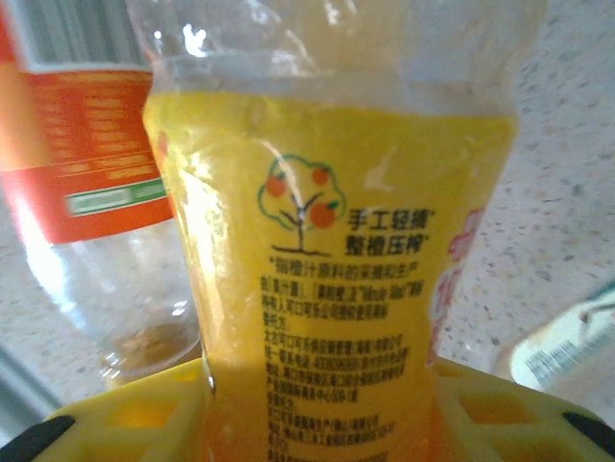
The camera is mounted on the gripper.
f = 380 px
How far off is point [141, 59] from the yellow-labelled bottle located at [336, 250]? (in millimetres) approximately 104 millimetres
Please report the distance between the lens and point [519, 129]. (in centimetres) approximately 14.9 centimetres
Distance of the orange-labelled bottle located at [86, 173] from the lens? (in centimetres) approximately 11.1 centimetres
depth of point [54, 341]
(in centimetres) approximately 18.9 centimetres
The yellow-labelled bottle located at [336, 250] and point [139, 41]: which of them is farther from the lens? point [139, 41]
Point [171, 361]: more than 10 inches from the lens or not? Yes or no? no
